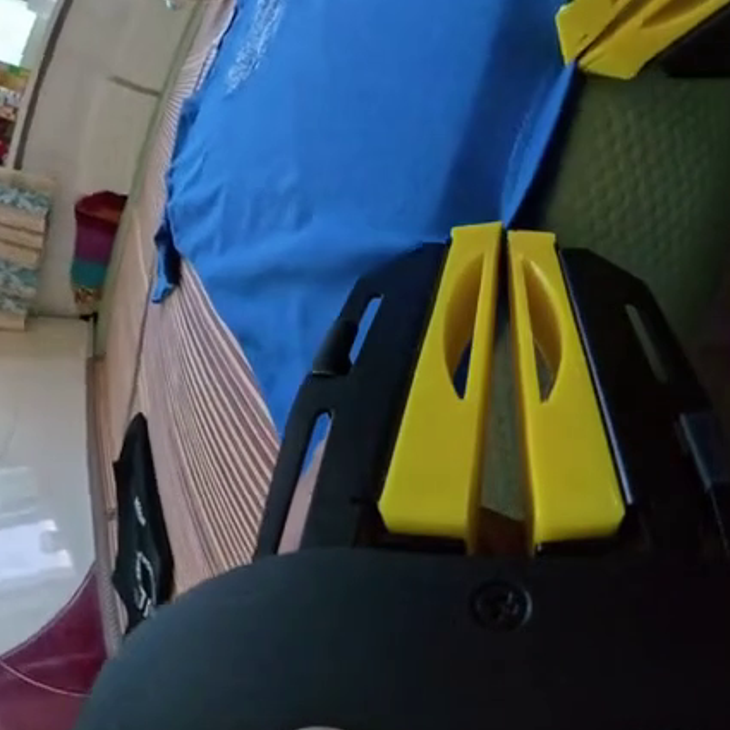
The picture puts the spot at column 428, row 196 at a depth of 10.7 in.
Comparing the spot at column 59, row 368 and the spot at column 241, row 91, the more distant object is the spot at column 59, row 368.
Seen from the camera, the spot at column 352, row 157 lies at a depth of 13.6 in.
